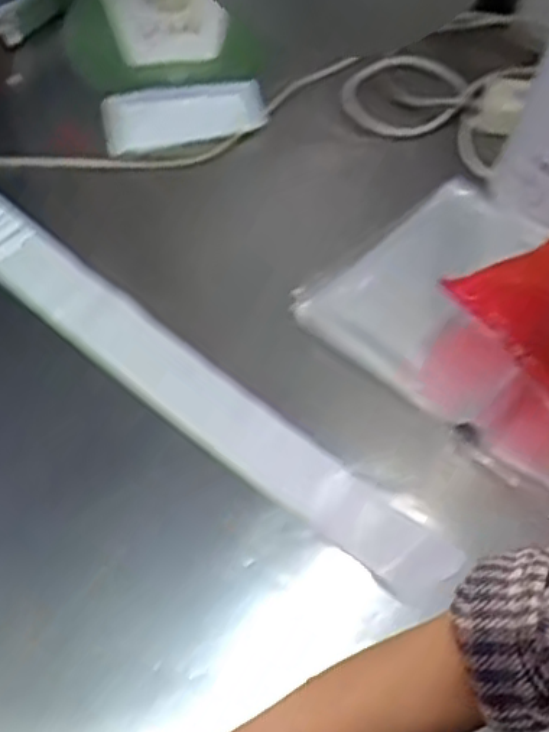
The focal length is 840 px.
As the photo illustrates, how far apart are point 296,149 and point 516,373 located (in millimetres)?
328

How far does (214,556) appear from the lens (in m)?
0.604

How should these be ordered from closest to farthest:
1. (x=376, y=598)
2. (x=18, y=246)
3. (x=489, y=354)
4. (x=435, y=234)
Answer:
1. (x=376, y=598)
2. (x=489, y=354)
3. (x=18, y=246)
4. (x=435, y=234)

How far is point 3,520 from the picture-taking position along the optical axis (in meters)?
0.598

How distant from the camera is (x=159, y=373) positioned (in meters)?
0.696

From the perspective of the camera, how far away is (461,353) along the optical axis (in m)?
0.701

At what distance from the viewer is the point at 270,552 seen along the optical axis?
2.022 feet

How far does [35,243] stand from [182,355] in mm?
179

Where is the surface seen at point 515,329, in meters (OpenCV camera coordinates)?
(0.184, -0.023, 0.686)

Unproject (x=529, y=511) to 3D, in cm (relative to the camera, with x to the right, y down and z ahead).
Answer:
(19.4, 11.3, 64.9)

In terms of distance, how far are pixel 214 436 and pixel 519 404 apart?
0.791 ft

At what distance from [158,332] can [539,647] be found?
0.430 m

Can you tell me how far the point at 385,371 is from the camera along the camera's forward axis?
72.7cm

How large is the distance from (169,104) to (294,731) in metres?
0.638

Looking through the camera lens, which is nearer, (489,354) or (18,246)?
(489,354)

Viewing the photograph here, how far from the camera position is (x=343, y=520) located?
2.097 feet

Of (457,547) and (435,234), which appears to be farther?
(435,234)

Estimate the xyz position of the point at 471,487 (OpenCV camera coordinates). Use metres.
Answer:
(0.153, 0.096, 0.661)

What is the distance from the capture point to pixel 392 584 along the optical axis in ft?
1.994

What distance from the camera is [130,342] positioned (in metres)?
0.711

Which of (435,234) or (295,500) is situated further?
(435,234)

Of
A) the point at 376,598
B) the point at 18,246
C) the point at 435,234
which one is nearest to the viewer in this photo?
the point at 376,598

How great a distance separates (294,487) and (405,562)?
4.05 inches
